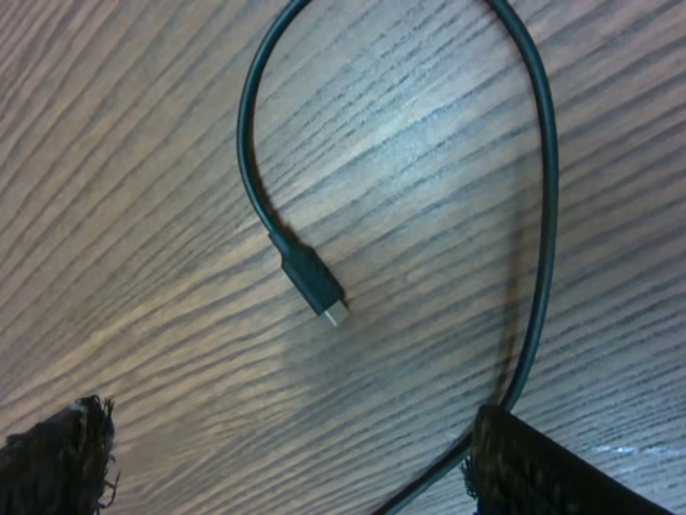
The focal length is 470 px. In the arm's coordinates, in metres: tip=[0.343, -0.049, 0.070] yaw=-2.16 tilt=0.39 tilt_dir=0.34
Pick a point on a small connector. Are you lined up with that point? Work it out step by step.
Small connector: pixel (316, 283)
Spot straight below the gripper: (367, 310)
Error right in the image ≈ -0.019 m
Error up in the image ≈ 0.009 m
Image right, in the arm's axes = (cos(yaw), sin(yaw)) = (cos(-2.16), sin(-2.16)) = (-0.556, -0.831)
Image up, in the arm's axes = (-sin(yaw), cos(yaw)) = (0.831, -0.556)
Move = error right × image right + error up × image up = -0.019 × (-0.556, -0.831) + 0.009 × (0.831, -0.556) = (0.018, 0.011) m
Target = tip + move = (0.343, -0.049) + (0.018, 0.011) = (0.361, -0.038) m
Length of the move = √(0.018² + 0.011²) = 0.021 m
Lined up (within 0.02 m)? 0.021 ≥ 0.02, so no
